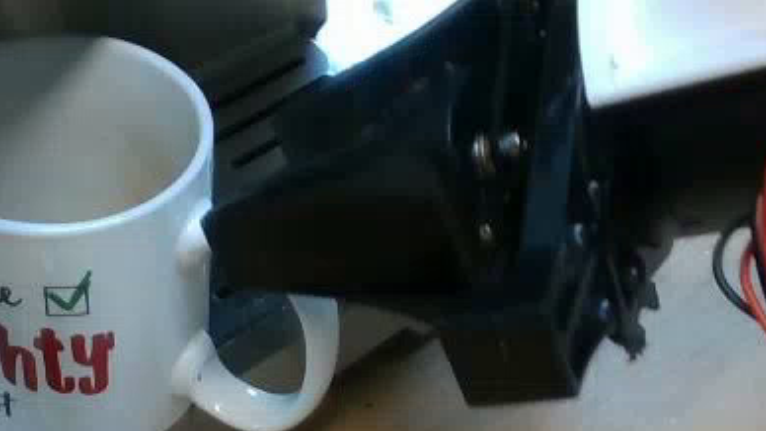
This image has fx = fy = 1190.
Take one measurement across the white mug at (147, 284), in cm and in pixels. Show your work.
Physical size ≈ 11.2 cm
Edge pixels: (121, 42), (163, 429)
Size in pixels = sqrt((163 - 121)^2 + (429 - 42)^2) = 389 px
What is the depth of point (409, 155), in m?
0.225
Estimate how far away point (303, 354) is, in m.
0.408
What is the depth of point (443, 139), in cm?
22.2
